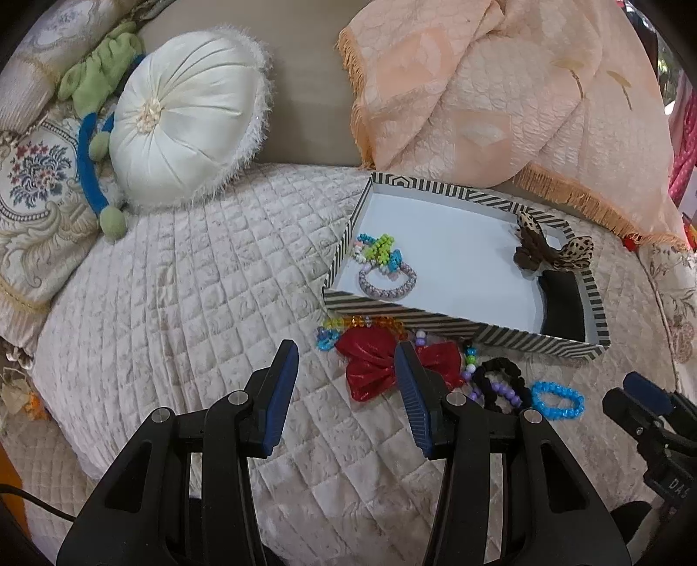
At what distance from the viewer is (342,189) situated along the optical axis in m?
0.407

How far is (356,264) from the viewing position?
0.985 feet

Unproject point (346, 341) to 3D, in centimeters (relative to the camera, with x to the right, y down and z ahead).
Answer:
(0.2, 4.8, 23.2)

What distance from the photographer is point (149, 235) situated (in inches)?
14.42

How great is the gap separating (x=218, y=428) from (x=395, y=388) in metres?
0.182

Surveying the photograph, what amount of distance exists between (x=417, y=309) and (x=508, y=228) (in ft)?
0.801

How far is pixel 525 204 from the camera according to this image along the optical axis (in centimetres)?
39.3

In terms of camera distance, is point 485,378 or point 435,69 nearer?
point 485,378

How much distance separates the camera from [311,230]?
1.150 ft

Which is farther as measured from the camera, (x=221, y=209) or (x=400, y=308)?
(x=221, y=209)

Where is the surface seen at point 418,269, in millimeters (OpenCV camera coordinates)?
(83, -18, 295)

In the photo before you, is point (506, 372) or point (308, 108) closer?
point (506, 372)

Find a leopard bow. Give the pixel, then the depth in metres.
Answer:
[550, 251], 0.264 metres

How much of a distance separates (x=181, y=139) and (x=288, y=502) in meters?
0.492

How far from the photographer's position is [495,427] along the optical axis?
6.6cm

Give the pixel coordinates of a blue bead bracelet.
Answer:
(558, 399)

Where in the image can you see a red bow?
(374,361)

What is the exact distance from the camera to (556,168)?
0.319 m

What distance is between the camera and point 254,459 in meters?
0.178

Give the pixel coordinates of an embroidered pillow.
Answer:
(30, 209)

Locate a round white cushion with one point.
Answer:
[182,130]

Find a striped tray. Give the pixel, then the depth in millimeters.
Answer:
[435,320], 223 millimeters

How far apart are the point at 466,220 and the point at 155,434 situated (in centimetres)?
40.1
